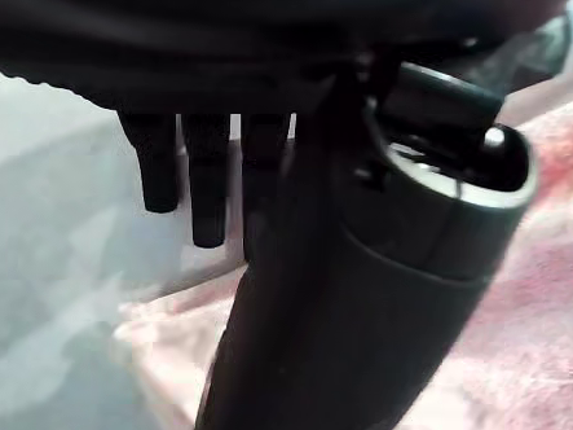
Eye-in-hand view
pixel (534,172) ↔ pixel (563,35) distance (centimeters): 2.1
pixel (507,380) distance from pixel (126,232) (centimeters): 16.7
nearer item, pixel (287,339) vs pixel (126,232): pixel (287,339)
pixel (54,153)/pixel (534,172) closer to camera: pixel (534,172)
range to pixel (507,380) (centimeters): 16.4
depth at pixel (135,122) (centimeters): 11.2
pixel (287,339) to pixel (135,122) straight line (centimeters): 8.0
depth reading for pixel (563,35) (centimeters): 5.5
